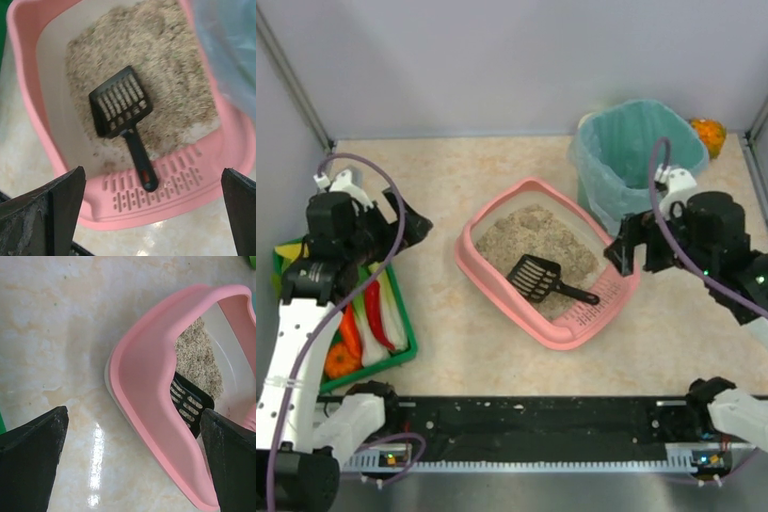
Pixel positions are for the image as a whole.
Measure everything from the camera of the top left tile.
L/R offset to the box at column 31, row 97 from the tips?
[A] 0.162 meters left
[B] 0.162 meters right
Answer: [A]
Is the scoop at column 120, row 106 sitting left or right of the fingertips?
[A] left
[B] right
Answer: [A]
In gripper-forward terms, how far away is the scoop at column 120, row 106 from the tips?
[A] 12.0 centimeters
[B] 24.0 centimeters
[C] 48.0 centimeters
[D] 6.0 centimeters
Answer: [B]
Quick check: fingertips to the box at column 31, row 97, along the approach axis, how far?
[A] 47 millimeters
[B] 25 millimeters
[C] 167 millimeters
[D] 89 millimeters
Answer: [C]
